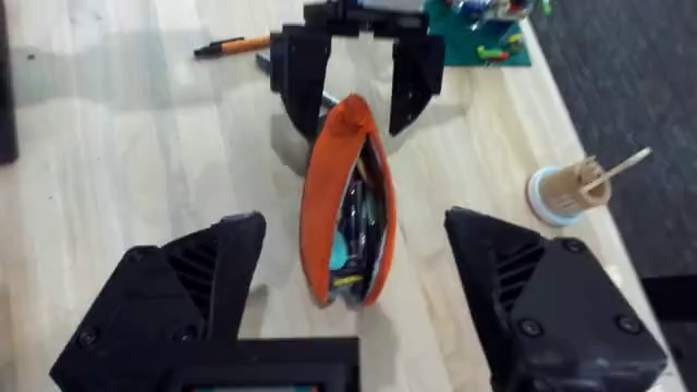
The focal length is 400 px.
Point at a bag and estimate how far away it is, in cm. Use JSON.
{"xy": [340, 262], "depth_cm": 41.0}
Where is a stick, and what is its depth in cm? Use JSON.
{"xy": [645, 152], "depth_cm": 46.0}
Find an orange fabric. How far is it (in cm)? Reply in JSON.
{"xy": [350, 125], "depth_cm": 40.2}
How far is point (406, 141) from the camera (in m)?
0.52
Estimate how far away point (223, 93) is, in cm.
47.4
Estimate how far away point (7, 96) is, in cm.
41.0
